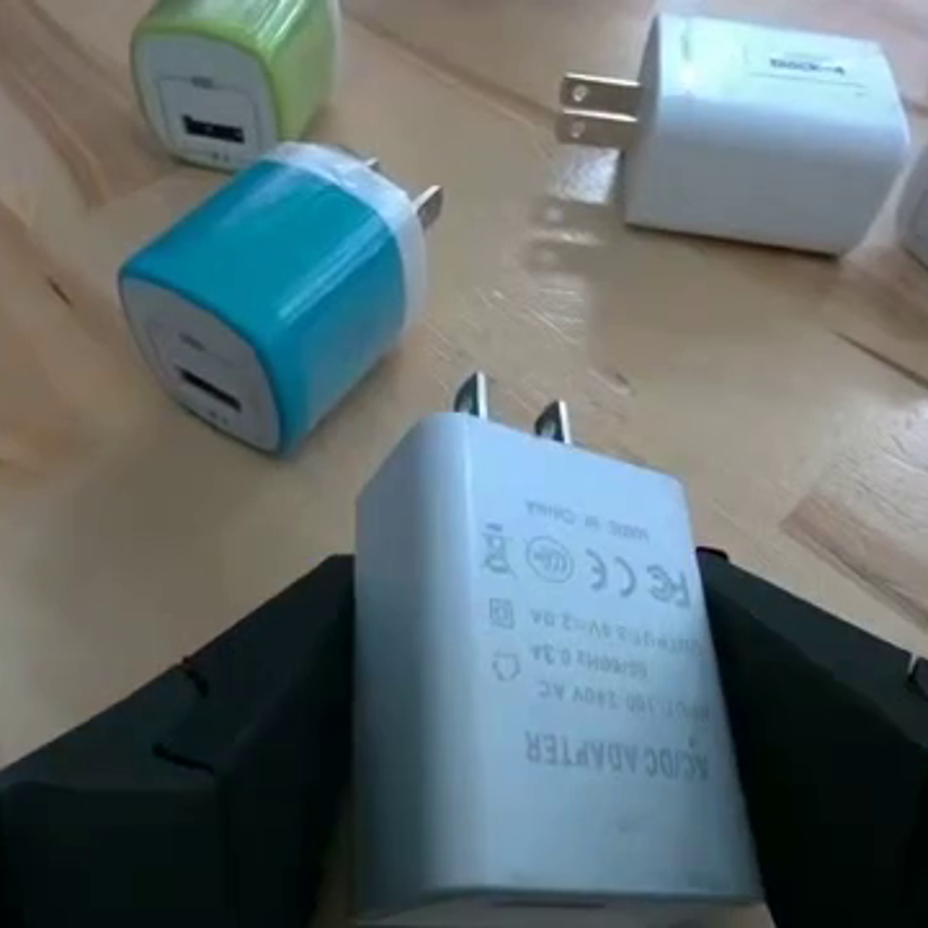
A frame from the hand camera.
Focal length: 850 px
How far left/right must the TCP travel to sit in line with the teal cube charger seen at (274, 292) (centimetres)? Use a full sentence. Answer: Relative to the jaws, the side-to-side position of the teal cube charger seen at (274, 292) is 3.4 centimeters left.
Tell me the along-axis distance from the gripper's tips to the teal cube charger seen at (274, 292). In centimetres, please. Use a full sentence. Answer: The remaining forward travel before the fingers are even with the teal cube charger seen at (274, 292) is 1.2 centimeters.
Distance of the white adapter seen at (550, 790) from the lens (centimetres)? Use a full sentence. Answer: The depth of the white adapter seen at (550, 790) is 7.9 centimeters.
How far up or down in the gripper frame must the TCP shift to be aligned with the white adapter seen at (550, 790) (centimetres)? Use a full sentence. Answer: The up/down move of the end effector in its own frame that lines it up with the white adapter seen at (550, 790) is 0.1 centimeters down.
